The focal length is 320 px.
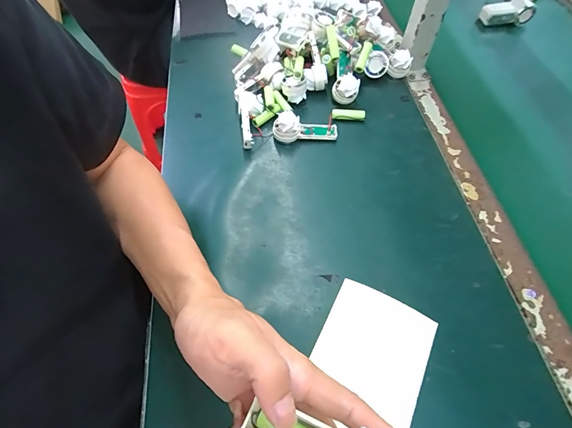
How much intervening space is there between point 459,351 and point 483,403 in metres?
0.048

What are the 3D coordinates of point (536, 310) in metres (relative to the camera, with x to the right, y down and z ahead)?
(0.275, 0.106, 0.357)

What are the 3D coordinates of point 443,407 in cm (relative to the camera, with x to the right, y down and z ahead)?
(15.2, 18.7, 31.3)

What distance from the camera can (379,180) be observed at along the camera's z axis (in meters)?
0.469

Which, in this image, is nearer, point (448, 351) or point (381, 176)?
point (448, 351)

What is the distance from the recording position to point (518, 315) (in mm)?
357

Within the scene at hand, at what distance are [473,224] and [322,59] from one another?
0.344 metres

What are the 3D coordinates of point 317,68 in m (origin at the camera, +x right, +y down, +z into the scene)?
(0.051, -0.240, 0.534)

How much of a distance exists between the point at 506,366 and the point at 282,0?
746 millimetres

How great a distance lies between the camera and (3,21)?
19.6 cm

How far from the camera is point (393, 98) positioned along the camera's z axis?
21.80 inches

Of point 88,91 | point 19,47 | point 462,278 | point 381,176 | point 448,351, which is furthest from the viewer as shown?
point 381,176

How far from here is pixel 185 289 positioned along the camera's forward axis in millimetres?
245

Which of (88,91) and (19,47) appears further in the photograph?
(88,91)

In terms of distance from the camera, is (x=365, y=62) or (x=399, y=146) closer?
(x=399, y=146)

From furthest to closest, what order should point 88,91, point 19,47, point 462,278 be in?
1. point 462,278
2. point 88,91
3. point 19,47

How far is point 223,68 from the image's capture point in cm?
60.6

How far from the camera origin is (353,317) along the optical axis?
355 millimetres

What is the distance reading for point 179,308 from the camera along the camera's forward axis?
24.2 centimetres

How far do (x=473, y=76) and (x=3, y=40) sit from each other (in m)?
0.737

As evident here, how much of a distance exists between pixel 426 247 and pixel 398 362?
0.472 feet

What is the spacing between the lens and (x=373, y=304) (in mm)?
356

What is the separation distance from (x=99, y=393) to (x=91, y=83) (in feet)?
0.998
